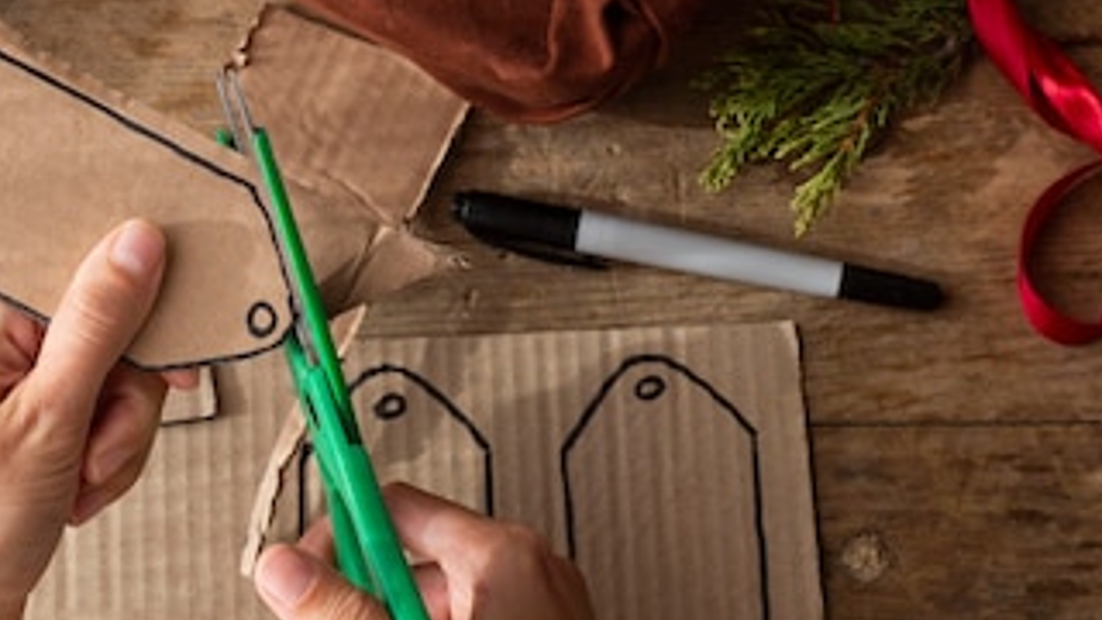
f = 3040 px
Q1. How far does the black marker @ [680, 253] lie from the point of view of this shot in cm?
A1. Approximately 86.6 centimeters

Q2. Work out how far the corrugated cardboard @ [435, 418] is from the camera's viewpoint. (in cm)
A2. Approximately 86.3 centimeters

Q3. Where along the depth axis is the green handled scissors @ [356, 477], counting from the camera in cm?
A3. Approximately 70.2 centimeters

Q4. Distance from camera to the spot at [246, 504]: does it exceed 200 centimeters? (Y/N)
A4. N

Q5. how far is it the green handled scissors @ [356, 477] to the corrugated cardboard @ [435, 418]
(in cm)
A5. Approximately 16.1 centimeters

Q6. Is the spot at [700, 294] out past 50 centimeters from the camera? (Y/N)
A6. Y

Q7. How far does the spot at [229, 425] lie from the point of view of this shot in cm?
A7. Approximately 85.9 centimeters

